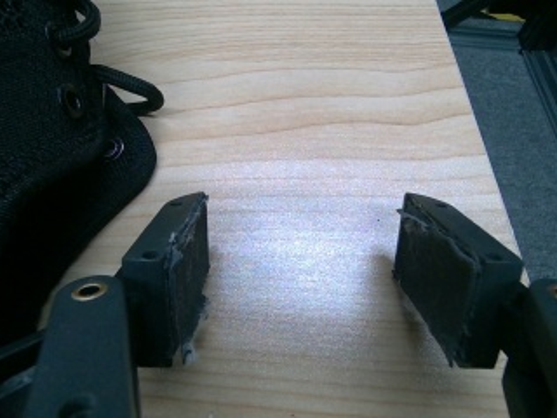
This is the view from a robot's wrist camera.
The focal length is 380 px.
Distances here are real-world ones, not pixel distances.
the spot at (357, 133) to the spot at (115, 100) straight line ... 8.6 cm
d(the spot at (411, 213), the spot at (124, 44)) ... 13.4 cm
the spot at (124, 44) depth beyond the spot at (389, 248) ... 3.7 cm
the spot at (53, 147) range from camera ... 9.3 cm
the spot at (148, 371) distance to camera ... 9.8 cm
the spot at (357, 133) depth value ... 13.6 cm
